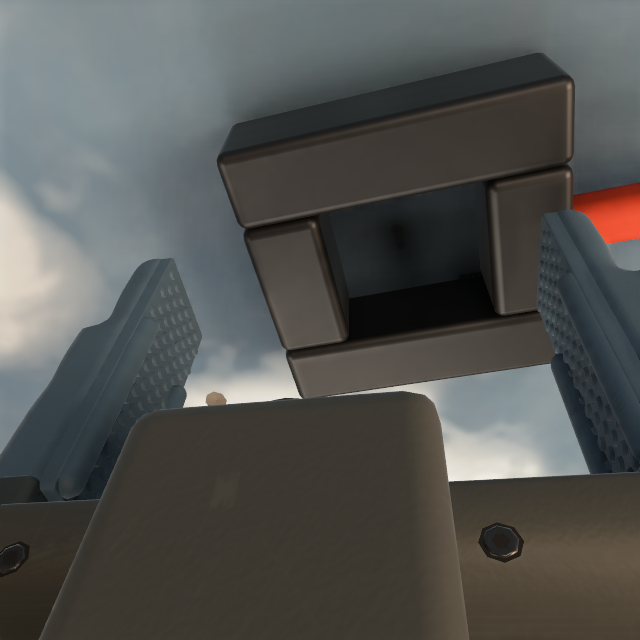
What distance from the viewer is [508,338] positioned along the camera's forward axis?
0.18 metres

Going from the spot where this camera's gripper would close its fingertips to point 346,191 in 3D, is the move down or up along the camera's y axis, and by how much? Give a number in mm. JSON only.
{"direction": "up", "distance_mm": 23}

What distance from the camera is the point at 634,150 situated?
0.17 metres

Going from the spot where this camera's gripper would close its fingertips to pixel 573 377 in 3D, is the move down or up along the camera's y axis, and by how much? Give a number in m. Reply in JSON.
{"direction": "down", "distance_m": 0.023}

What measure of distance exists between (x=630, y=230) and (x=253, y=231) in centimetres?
10.4

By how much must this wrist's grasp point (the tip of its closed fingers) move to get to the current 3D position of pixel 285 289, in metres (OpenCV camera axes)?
(-0.020, 0.002, 0.014)

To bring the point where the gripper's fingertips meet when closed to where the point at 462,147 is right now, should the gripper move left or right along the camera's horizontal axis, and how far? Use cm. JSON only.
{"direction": "right", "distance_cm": 2.6}

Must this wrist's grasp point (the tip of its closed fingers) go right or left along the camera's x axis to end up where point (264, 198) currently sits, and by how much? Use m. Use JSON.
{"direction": "left", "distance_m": 0.024}

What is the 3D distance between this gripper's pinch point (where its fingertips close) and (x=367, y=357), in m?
0.04

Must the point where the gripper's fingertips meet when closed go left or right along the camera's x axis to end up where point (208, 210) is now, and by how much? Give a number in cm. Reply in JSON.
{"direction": "left", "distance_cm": 4.6}

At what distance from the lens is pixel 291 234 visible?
161 mm

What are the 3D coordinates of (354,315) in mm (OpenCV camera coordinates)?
(12, -2, 195)

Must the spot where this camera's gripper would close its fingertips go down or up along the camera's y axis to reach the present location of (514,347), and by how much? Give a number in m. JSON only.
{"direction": "down", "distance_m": 0.019}

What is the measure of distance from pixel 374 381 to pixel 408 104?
88 millimetres

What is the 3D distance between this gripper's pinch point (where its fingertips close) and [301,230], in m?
0.02

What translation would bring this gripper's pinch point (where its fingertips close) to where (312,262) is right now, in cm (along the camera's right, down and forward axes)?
(-1.2, -0.6, 0.8)

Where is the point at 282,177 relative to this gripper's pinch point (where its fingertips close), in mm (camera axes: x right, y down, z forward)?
(-19, -26, -7)

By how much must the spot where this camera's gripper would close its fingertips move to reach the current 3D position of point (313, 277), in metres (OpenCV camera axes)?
(-0.012, -0.002, 0.011)

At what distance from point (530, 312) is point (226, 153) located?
0.10 meters

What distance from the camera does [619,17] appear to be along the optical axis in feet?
0.49
